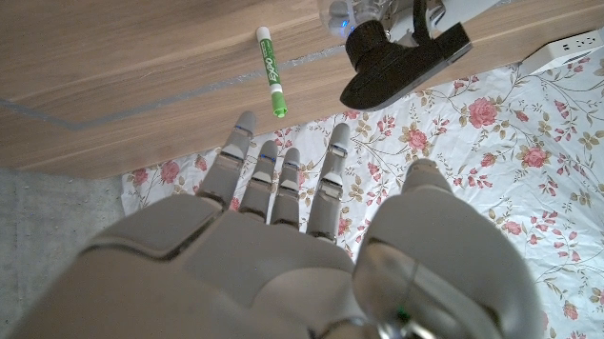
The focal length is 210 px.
depth to point [344, 237] - 59.6 centimeters
distance between point [269, 62] and point [344, 237] - 46.8 centimeters
point [144, 31] depth - 26.6 centimeters
proximity winner point [302, 154] vs point [269, 62] - point [269, 62]
point [141, 140] observed depth - 49.1 centimeters
farthest of point [553, 200] and point [303, 48] - point [553, 200]
